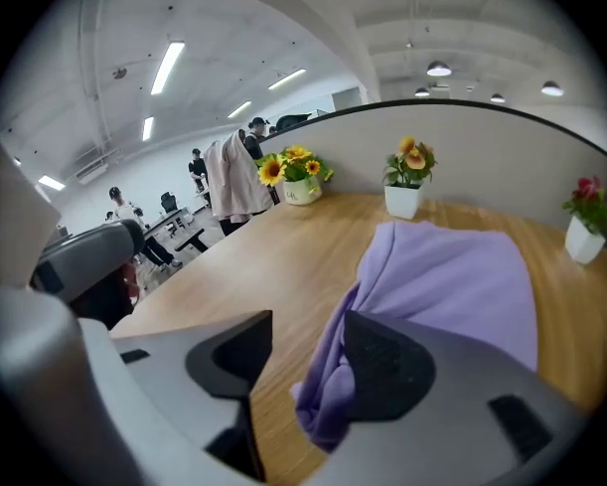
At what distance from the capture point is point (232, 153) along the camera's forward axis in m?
0.765

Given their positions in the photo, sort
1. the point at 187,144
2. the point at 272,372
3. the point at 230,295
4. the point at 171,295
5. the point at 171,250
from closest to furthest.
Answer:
1. the point at 272,372
2. the point at 230,295
3. the point at 171,295
4. the point at 171,250
5. the point at 187,144

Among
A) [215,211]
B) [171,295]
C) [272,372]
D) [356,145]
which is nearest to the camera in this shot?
[272,372]

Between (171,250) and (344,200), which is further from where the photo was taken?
(171,250)

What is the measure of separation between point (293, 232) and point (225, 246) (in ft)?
0.635

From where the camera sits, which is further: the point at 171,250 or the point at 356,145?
the point at 171,250

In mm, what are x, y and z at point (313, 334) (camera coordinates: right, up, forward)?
(11, -103, 154)

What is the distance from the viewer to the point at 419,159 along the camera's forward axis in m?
0.189

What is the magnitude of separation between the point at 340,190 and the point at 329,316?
0.427 m

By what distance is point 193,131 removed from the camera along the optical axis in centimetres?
346.0

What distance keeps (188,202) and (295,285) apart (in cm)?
538.0

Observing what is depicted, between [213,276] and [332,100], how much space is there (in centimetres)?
523.7

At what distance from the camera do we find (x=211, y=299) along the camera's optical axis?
0.766 feet

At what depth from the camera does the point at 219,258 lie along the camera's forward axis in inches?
13.17

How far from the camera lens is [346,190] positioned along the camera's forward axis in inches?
18.68

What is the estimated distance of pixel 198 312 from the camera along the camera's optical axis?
0.215 meters

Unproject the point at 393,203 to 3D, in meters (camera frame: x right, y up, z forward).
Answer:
(0.180, 0.078, 0.264)

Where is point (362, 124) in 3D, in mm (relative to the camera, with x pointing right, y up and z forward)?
(165, 334, 336)

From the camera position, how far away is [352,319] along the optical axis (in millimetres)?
85

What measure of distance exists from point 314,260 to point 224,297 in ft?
0.548

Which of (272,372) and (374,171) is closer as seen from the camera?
(272,372)

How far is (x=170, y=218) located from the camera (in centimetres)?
154.4

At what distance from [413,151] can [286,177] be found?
0.325 meters
